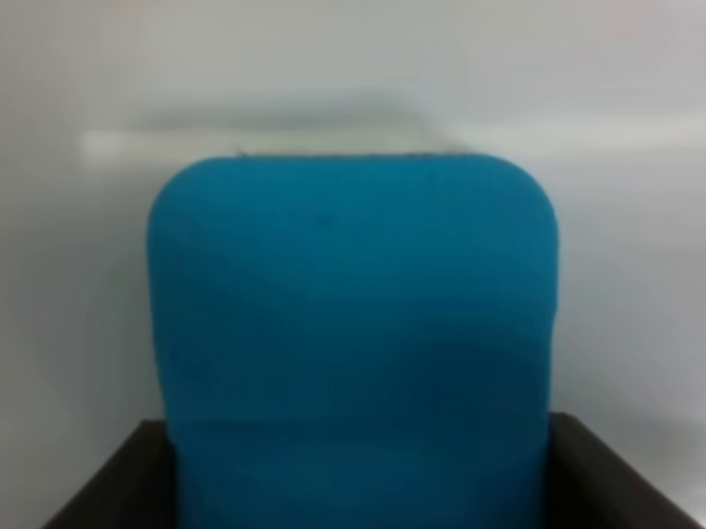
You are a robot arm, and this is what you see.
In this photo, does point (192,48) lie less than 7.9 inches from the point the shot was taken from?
Yes
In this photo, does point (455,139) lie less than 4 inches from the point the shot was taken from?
No
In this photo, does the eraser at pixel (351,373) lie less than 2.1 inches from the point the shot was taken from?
No
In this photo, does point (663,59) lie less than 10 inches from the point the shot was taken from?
Yes
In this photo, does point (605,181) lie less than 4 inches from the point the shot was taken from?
No
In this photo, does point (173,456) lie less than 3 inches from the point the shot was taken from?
No
